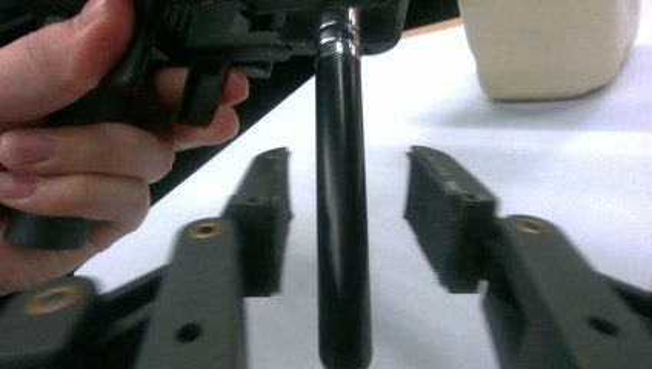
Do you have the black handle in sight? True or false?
true
